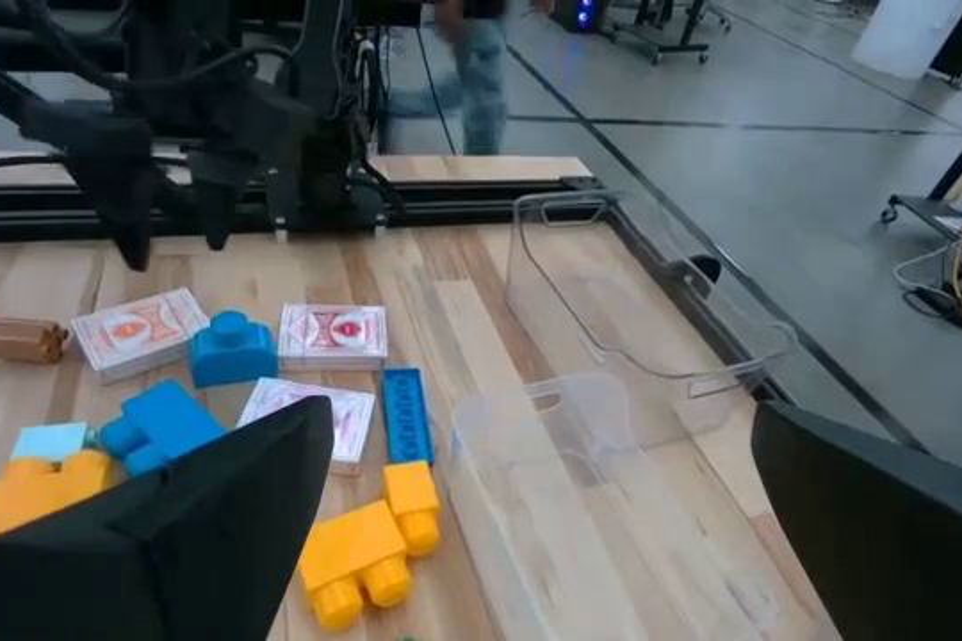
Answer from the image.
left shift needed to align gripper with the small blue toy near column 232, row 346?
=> Yes
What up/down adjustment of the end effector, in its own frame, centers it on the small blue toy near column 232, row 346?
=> Down by 4.8 inches
